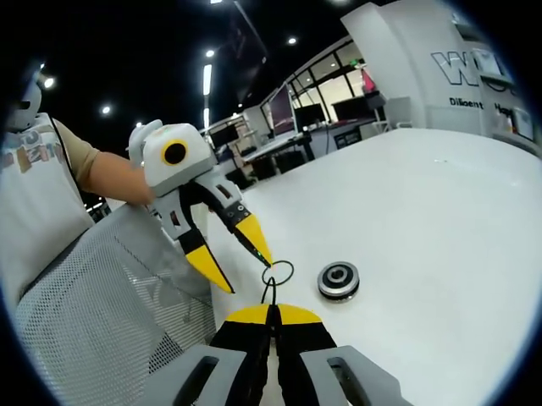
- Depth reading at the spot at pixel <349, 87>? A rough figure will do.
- 2.4 m.
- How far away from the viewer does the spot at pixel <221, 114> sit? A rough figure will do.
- 4.3 m.
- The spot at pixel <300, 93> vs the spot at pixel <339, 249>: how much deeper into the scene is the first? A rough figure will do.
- 3.3 m.
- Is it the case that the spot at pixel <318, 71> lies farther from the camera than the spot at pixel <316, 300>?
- Yes.
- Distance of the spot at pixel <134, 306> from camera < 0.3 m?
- Yes.
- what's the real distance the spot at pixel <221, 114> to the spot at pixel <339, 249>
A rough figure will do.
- 5.2 m.
